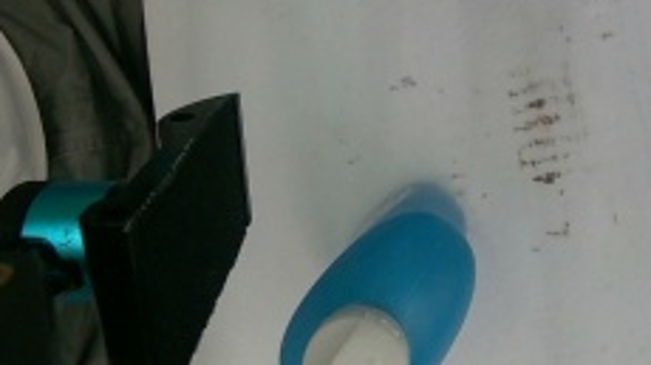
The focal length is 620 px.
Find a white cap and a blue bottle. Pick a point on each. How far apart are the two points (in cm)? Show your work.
White cap: pixel (358, 355), depth ~ 18.3 cm
Blue bottle: pixel (380, 312), depth ~ 19.6 cm
Gap in the image plane ~ 1.0 cm
Depth gap = 19.6 - 18.3 = 1.3 cm
Straight-line distance = sqrt(gap in the image plane**2 + depth gap**2) = sqrt(1.0**2 + 1.3**2) = 1.6 cm
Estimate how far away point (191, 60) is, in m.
0.393
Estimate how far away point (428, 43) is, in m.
0.384
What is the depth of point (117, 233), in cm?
6.6
